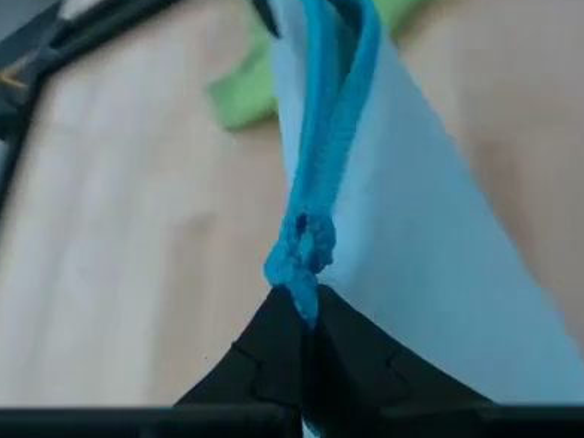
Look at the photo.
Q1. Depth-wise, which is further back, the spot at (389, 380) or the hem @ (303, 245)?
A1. The hem @ (303, 245).

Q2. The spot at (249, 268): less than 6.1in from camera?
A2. No.

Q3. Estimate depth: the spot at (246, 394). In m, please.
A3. About 0.060m.

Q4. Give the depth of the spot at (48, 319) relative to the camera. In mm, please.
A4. About 437mm.

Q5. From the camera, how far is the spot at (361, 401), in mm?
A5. About 64mm.

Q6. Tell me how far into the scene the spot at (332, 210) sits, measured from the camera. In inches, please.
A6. About 4.3in.

